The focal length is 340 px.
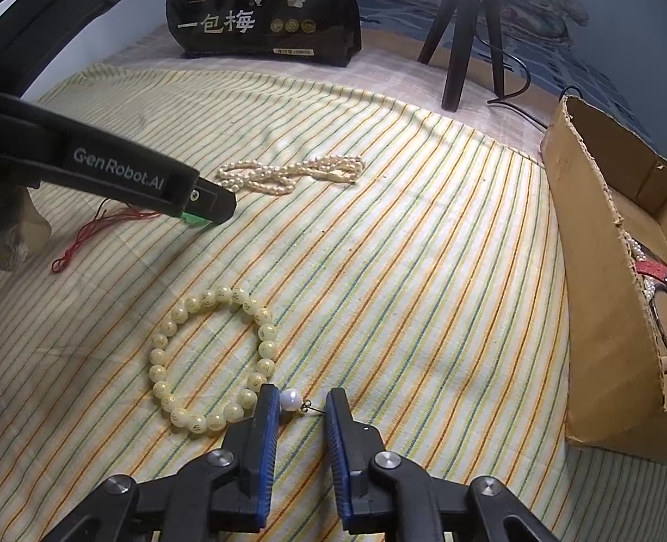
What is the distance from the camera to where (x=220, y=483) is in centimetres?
6.2

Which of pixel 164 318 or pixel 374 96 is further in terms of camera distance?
pixel 374 96

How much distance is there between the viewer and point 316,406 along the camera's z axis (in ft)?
0.40

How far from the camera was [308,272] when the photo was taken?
156mm

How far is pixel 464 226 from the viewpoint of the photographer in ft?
0.59

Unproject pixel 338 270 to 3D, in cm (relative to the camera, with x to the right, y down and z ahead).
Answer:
(0.2, 0.0, 15.7)

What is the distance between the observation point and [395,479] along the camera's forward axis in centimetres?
6.6

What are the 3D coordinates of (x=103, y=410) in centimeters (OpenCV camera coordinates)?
(-9.9, 5.9, 11.1)

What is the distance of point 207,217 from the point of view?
0.522 ft

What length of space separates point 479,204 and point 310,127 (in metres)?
0.13

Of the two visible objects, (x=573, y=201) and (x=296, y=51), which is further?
(x=296, y=51)

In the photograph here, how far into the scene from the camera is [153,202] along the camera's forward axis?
97 millimetres

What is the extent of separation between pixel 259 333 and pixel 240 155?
13.0 cm

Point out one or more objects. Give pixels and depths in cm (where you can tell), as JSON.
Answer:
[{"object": "cardboard box", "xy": [594, 277]}, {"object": "yellow bead bracelet", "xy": [210, 358]}, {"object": "pearl earring", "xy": [292, 401], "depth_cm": 11.7}]

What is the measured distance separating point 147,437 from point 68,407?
0.05 m

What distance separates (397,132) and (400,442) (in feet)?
0.67

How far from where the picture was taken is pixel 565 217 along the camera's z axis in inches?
6.98

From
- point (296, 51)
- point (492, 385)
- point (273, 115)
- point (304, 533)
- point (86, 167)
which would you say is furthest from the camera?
point (296, 51)
